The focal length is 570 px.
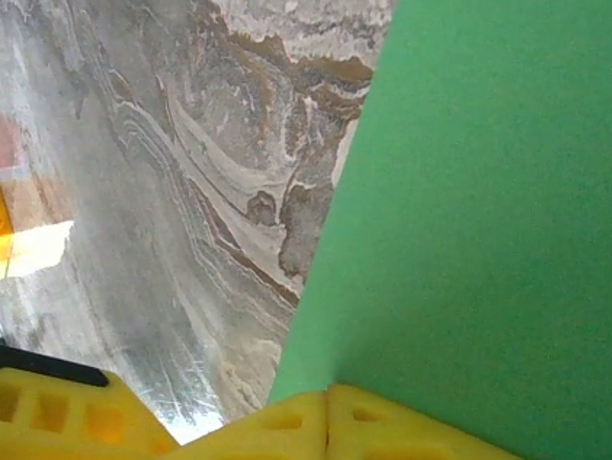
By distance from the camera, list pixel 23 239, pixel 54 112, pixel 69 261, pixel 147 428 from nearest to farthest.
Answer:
pixel 147 428 → pixel 54 112 → pixel 69 261 → pixel 23 239

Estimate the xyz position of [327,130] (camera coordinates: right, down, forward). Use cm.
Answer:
(0.3, -1.5, 8.5)

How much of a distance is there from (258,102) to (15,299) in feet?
1.08

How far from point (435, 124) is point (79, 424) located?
4.63 inches

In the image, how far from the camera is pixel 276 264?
10.5 centimetres

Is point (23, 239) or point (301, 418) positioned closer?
point (301, 418)

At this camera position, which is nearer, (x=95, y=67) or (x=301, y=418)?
(x=301, y=418)

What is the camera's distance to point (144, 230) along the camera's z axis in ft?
0.51

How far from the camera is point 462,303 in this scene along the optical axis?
0.07 m

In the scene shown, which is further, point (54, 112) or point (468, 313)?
point (54, 112)

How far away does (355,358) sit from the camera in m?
0.09

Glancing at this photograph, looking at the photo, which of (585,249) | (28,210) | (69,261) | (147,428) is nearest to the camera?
(585,249)

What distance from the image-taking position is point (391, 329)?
0.08 metres

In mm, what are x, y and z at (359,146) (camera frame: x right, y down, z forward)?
(8, -12, 79)

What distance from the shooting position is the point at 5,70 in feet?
0.81

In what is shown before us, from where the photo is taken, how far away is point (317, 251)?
0.09 m

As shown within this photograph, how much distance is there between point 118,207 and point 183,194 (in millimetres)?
47

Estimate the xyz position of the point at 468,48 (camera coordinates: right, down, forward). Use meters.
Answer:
(0.018, -0.020, 0.062)

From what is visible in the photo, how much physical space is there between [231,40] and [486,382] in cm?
7.0

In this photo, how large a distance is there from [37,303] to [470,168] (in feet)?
0.98

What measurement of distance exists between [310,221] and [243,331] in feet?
0.13

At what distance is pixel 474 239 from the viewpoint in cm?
6.7

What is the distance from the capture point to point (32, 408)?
13.8 centimetres
